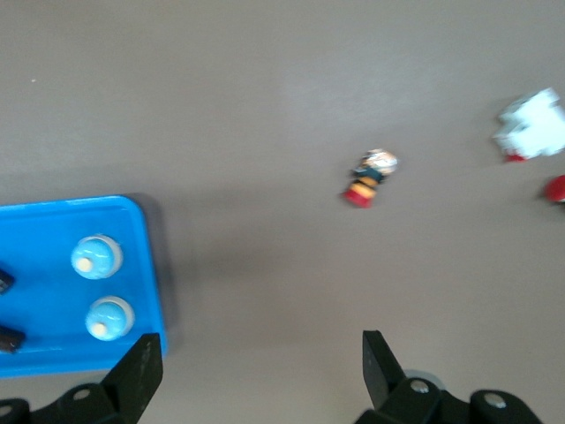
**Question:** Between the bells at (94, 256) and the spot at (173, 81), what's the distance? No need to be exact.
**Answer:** Approx. 0.27 m

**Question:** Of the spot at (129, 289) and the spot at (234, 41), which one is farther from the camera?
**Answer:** The spot at (129, 289)

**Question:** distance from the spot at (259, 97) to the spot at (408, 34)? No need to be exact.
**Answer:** Approx. 0.21 m

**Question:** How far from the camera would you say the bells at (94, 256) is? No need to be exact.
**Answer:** Approx. 0.47 m

